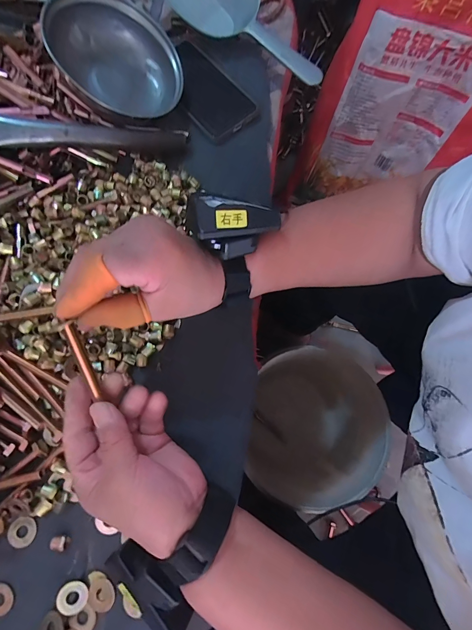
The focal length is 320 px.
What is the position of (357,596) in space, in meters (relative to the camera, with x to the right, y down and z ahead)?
(0.096, 0.222, 0.253)

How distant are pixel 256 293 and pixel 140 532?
19.8 centimetres

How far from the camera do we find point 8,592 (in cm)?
28.2

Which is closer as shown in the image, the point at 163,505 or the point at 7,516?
the point at 163,505

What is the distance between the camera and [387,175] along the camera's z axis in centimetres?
67.7

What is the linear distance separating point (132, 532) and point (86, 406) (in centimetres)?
9.6

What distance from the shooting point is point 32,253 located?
1.128ft

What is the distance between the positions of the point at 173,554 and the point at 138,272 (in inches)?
7.32

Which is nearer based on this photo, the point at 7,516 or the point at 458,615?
the point at 458,615

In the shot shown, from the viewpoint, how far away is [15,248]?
1.124 ft

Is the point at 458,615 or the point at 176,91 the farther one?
the point at 176,91

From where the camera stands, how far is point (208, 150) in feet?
1.348

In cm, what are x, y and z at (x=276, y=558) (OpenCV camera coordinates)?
(3.0, 17.8, 23.5)

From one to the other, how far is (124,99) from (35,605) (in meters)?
0.547

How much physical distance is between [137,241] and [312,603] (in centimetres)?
27.4

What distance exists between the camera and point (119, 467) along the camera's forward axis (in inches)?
8.66

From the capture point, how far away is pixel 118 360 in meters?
0.332

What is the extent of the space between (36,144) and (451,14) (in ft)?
1.979

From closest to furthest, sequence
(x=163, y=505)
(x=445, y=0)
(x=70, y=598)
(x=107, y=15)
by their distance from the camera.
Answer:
(x=163, y=505) → (x=70, y=598) → (x=107, y=15) → (x=445, y=0)

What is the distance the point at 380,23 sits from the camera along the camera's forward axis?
0.482 m

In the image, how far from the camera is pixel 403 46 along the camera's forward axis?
50.2cm

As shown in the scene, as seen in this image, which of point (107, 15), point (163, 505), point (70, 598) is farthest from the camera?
point (107, 15)

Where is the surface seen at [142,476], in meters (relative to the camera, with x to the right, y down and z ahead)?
(-0.064, 0.110, 0.219)
